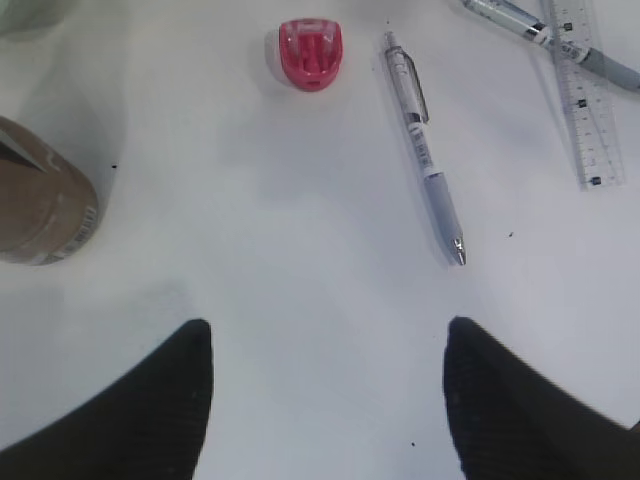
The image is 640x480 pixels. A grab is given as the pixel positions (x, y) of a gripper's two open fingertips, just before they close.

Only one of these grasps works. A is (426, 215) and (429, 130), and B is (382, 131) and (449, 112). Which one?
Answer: B

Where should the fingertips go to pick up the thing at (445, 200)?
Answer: [[396, 156], [447, 145]]

